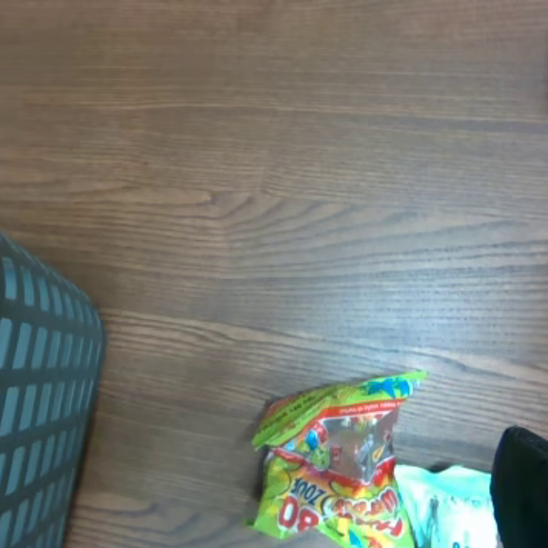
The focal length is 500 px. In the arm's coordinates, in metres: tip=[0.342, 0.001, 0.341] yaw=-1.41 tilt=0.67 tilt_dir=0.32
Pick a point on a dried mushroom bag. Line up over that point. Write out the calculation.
Dried mushroom bag: pixel (331, 487)
Going straight down, the gripper lands at: (270, 397)
Error right in the picture ≈ 0.048 m
Error up in the picture ≈ -0.067 m
Picture right, in the arm's axes = (cos(yaw), sin(yaw)) = (cos(-1.41), sin(-1.41)) = (0.160, -0.987)
Picture up, in the arm's axes = (-sin(yaw), cos(yaw)) = (0.987, 0.160)
Move = error right × picture right + error up × picture up = 0.048 × (0.160, -0.987) + (-0.067) × (0.987, 0.160) = (-0.058, -0.058) m
New position = tip + move = (0.342, 0.001) + (-0.058, -0.058) = (0.284, -0.057) m
Distance to move = √((-0.058)² + (-0.058)²) = 0.082 m
Lined up to begin with (within 0.02 m)? 0.082 ≥ 0.02, so no
